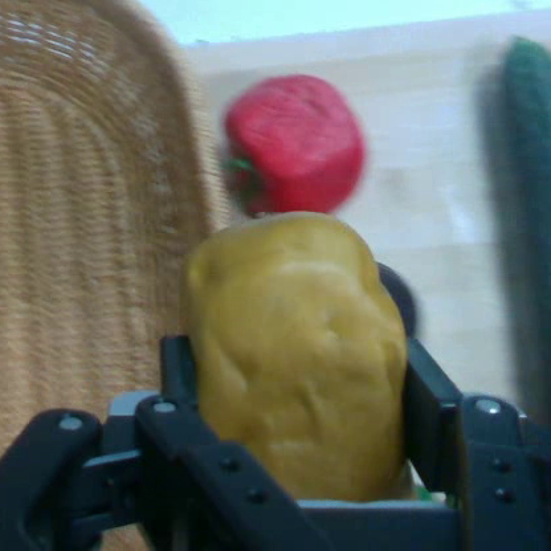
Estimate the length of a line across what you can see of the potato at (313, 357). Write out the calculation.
True span ≈ 4.2 cm
Opposite edges: (195, 359), (406, 356)
Span in pixels = √((406 − 195)² + (359 − 356)²) = 211 px
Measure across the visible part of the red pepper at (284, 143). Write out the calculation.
True span ≈ 6.7 cm
Opposite edges: (229, 146), (365, 141)
Span in pixels = √((365 − 229)² + (146 − 141)²) = 136 px
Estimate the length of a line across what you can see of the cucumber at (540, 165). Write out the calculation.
True span ≈ 16.8 cm
Opposite edges: (540, 44), (540, 351)
Span in pixels = 351 − 44 = 307 px
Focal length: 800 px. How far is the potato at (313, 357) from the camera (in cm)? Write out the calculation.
Distance = focal length × true span ÷ span in pixels = 800 × 4.2 ÷ 211 = 15.9 cm
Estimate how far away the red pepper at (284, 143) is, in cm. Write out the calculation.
Distance = focal length × true span ÷ span in pixels = 800 × 6.7 ÷ 136 = 39.4 cm
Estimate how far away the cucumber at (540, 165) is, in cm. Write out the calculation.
Distance = focal length × true span ÷ span in pixels = 800 × 16.8 ÷ 307 = 43.8 cm
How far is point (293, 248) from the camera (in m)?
0.170
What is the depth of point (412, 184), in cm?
45.4
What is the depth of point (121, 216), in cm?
44.6
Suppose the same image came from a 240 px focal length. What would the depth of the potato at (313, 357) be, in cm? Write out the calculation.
Distance = focal length × true span ÷ span in pixels = 240 × 4.2 ÷ 211 = 4.8 cm
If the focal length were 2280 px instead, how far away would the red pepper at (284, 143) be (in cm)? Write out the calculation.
Distance = focal length × true span ÷ span in pixels = 2280 × 6.7 ÷ 136 = 112.3 cm
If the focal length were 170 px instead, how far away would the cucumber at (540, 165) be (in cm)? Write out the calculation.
Distance = focal length × true span ÷ span in pixels = 170 × 16.8 ÷ 307 = 9.3 cm
